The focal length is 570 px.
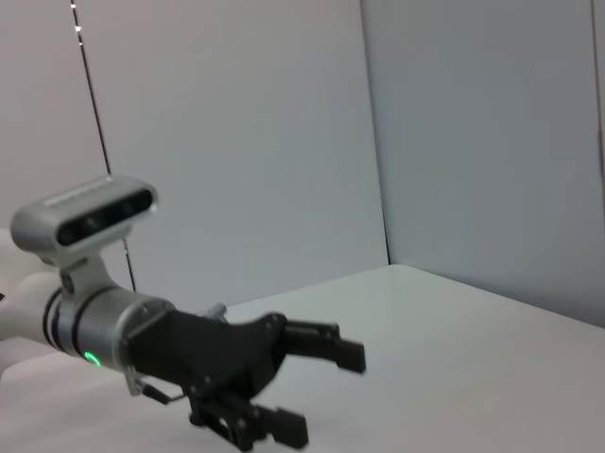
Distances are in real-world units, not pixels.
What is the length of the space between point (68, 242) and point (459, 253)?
56.4 cm

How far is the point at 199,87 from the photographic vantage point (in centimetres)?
79.1

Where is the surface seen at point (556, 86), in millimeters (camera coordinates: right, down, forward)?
(257, -147, 600)

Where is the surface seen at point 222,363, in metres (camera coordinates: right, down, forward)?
(-0.053, 0.084, 0.355)

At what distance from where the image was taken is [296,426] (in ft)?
1.10

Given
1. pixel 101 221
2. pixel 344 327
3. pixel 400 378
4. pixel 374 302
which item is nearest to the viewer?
pixel 101 221

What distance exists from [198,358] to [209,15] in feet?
1.86

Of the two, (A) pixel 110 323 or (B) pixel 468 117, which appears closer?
(A) pixel 110 323

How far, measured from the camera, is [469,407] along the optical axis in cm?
47.5

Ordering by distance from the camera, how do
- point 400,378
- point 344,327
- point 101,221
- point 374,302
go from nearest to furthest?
point 101,221, point 400,378, point 344,327, point 374,302

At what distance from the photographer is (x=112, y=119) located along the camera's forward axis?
2.470 ft

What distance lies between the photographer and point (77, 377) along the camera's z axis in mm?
661

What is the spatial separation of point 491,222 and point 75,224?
52.6cm

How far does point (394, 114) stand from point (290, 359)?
419 millimetres

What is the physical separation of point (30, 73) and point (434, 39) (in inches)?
19.93

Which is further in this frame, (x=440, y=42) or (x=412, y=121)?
(x=412, y=121)

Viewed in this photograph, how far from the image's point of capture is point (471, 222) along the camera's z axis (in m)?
0.76

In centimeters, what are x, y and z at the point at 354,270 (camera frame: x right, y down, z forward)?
(7.5, 6.9, 92.7)

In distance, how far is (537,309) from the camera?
66.5 cm

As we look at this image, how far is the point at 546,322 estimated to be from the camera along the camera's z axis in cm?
62.4

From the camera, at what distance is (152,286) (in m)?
0.81

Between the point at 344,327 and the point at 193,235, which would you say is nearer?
the point at 344,327

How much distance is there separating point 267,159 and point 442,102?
0.26 metres
